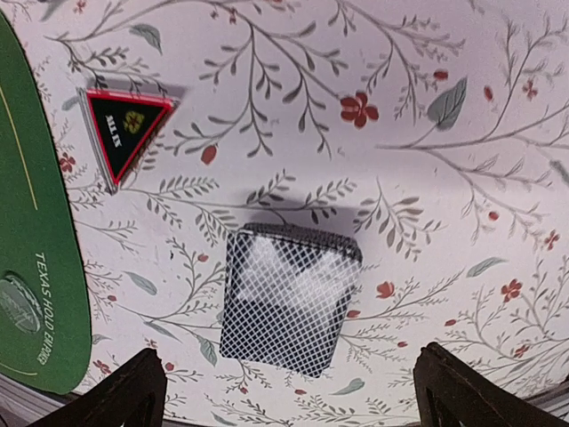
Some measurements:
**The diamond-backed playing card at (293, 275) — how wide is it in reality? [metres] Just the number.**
0.062

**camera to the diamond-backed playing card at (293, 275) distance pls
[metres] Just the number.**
0.144

